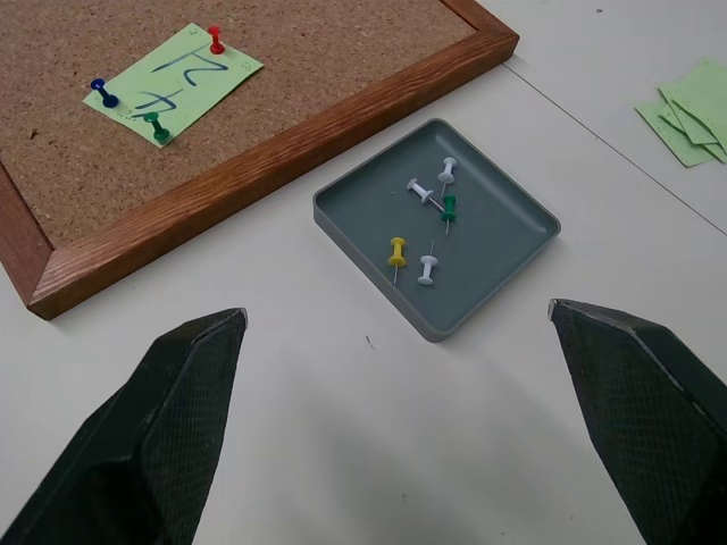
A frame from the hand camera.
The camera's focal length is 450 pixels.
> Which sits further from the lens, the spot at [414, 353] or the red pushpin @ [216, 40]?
red pushpin @ [216, 40]
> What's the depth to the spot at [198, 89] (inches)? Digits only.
9.0
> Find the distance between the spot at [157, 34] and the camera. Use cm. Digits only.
24.5
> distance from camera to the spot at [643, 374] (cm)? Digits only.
7.0
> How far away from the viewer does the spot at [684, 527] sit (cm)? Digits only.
6.3
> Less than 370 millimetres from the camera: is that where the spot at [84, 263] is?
yes
